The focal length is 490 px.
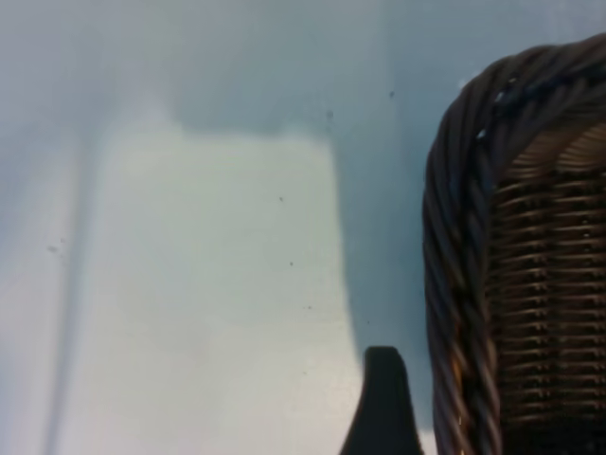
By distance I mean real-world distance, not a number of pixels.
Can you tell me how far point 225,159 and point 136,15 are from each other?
0.219 feet

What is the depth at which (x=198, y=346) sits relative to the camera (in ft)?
0.680

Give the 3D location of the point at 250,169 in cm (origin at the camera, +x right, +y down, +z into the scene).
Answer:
(-2.4, -1.9, 20.3)

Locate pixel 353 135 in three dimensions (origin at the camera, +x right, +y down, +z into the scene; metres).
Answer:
(0.019, -0.033, 0.205)

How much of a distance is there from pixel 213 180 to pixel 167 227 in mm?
27

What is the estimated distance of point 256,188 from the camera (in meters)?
0.204

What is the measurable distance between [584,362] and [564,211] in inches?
2.46

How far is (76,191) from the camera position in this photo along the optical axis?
0.201 meters

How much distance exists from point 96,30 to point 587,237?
215 mm

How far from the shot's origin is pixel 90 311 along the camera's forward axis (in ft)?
0.671

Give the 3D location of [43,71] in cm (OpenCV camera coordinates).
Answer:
(-10.6, -5.7, 19.7)

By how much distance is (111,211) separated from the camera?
0.664ft

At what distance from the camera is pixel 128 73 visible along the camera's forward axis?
0.651 feet

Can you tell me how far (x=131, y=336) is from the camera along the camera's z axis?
0.676 ft

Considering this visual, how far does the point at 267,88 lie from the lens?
201mm

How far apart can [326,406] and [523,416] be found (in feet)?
0.264

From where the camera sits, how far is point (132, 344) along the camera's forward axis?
206 millimetres

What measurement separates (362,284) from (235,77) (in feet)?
0.333
